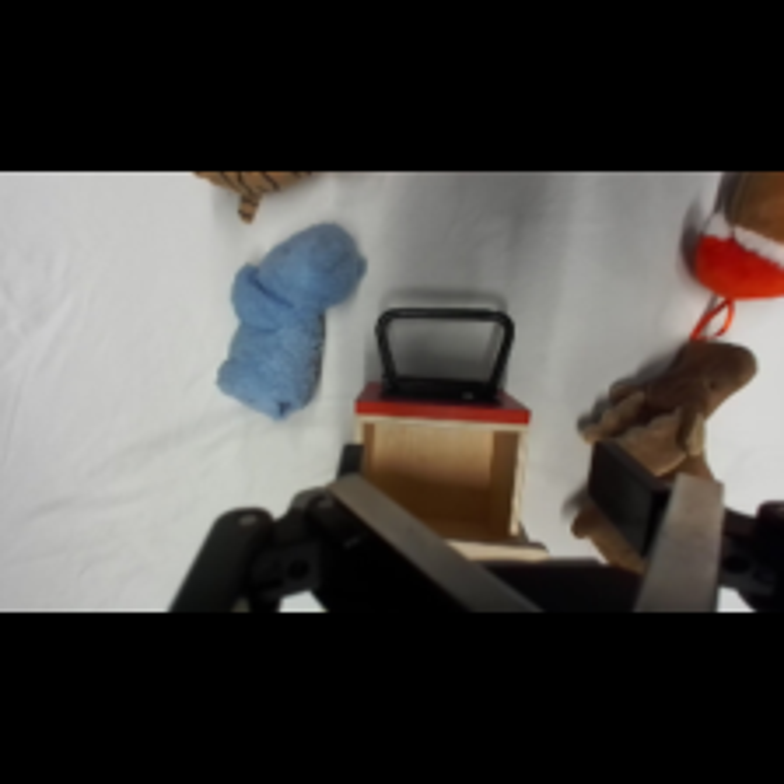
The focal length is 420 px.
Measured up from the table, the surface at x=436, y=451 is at 2.1 cm.
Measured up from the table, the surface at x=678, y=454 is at 5.9 cm.
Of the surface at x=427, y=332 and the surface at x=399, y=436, the surface at x=427, y=332 is lower.
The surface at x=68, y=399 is 0.0 cm above the table.
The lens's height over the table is 35.8 cm.
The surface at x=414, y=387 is 3.9 cm above the table.
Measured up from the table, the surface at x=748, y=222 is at 3.8 cm.
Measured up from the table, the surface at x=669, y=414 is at 4.7 cm.
